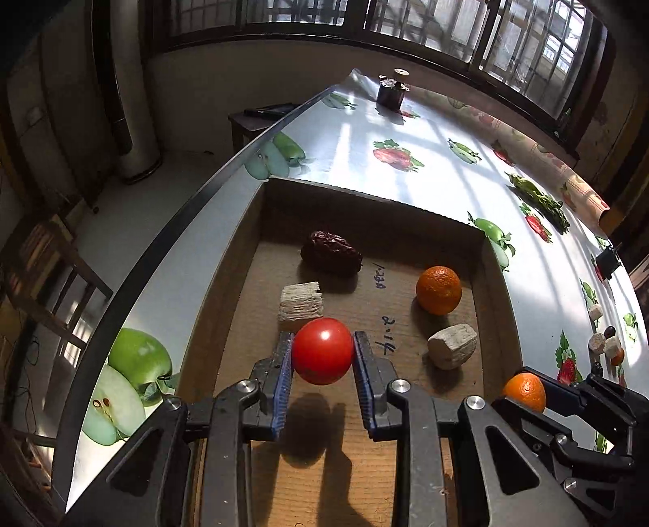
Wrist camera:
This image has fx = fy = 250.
Q: Which way would a fan aimed from the pale stubby cylinder at pixel (452, 345) at the tomato at pixel (323, 351) push the air, right or left as seen by the camera?
A: left
Q: If you walked around to the far side and faced the camera, would the tomato at pixel (323, 351) be on your right or left relative to the pale stubby cylinder at pixel (452, 345)?
A: right
Q: Is `depth(the tomato at pixel (323, 351)) - depth(the pale ridged block at pixel (301, 302))` negative or positive?
A: negative
